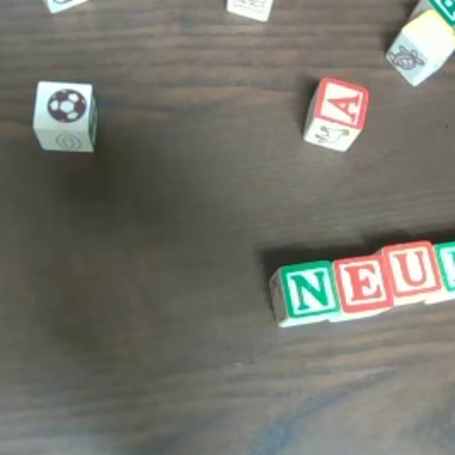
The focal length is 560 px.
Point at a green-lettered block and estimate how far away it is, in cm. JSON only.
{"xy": [304, 285], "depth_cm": 29.7}
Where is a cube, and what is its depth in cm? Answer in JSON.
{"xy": [65, 109], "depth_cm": 30.8}
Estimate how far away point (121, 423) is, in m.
0.294
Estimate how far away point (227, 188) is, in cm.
34.0
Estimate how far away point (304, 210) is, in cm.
34.2
